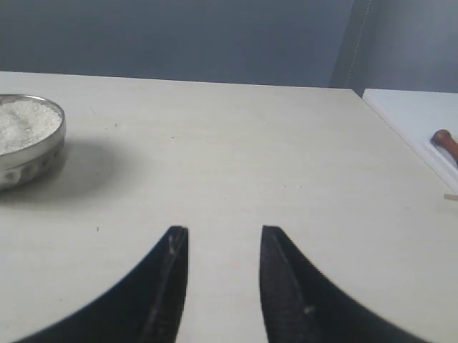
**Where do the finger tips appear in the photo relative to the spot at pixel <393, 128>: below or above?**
In the photo, the finger tips are below the spot at pixel <393, 128>.

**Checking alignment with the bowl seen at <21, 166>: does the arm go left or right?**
Left!

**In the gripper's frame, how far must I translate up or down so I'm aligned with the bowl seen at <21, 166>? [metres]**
It's 0.057 m down.

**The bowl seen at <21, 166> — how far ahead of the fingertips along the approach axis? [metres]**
0.220 m along the approach axis.

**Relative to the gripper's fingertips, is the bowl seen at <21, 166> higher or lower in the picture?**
The bowl seen at <21, 166> is higher in the picture.

